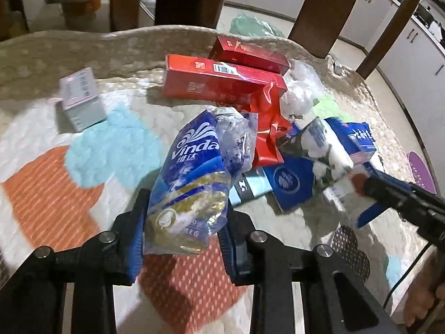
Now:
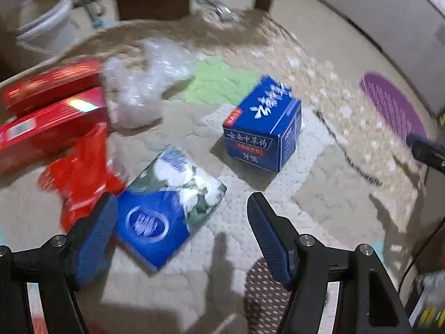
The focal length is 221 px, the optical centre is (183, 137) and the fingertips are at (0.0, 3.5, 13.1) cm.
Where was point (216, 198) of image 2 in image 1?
[339, 175]
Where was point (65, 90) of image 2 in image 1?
[264, 63]
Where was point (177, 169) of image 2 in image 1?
[317, 143]
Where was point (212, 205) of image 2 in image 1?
[334, 179]
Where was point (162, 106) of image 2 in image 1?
[308, 108]
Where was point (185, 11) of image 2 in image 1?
[324, 55]
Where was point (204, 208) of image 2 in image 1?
[329, 180]
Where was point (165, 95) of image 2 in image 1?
[312, 103]
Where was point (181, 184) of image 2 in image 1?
[317, 157]
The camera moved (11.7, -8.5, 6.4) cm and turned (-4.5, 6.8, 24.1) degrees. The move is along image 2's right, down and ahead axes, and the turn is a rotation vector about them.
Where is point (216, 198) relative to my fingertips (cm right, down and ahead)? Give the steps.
In image 1: (339, 175)
Lens distortion: too large to triangulate
Depth: about 14.2 cm
Right of the camera = (x - centre x) * depth / focal length = (216 - 183) * 14.2 / 221 = 2.1 cm
Down from the camera = (y - centre y) * depth / focal length = (198 - 137) * 14.2 / 221 = 3.9 cm
From the fingertips = (right, down, depth) - fingertips = (2.1, 3.9, 14.2) - (0.0, 3.5, 13.1) = (2.1, 0.4, 1.1) cm
Between the fingers? maybe
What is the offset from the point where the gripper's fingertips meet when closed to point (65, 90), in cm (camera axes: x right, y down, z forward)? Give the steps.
In image 1: (264, 63)
Lens distortion: too large to triangulate
Depth: about 16.2 cm
Right of the camera: about -9.8 cm
Down from the camera: about -3.9 cm
From the fingertips = (right, down, depth) - fingertips = (-9.8, -3.9, 16.2) - (0.0, 3.5, 13.1) = (-9.8, -7.4, 3.1) cm
Between the fingers? no
